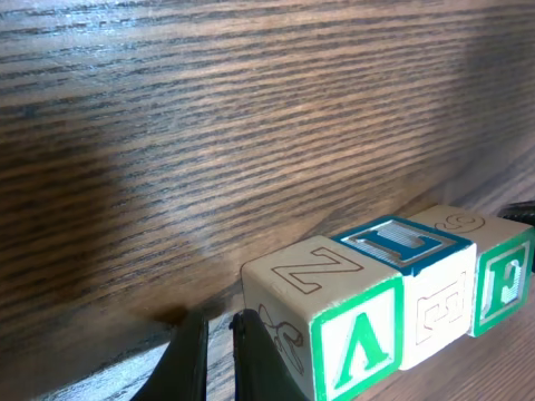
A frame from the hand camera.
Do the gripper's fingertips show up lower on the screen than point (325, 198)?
Yes.

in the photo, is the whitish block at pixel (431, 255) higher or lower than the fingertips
In the photo, the whitish block at pixel (431, 255) appears higher than the fingertips.

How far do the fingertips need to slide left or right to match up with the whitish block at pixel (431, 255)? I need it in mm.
59 millimeters to the right.

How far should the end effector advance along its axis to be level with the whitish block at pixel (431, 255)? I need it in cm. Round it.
Roughly 1 centimeter ahead of the tips.

